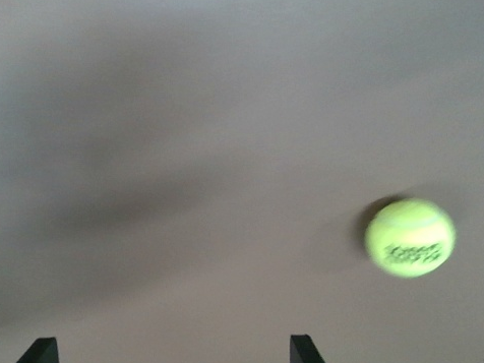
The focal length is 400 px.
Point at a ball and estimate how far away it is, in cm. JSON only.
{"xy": [411, 237], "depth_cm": 33.8}
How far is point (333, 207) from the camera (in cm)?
38.3
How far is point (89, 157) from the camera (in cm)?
34.9
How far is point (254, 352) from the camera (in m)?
0.472
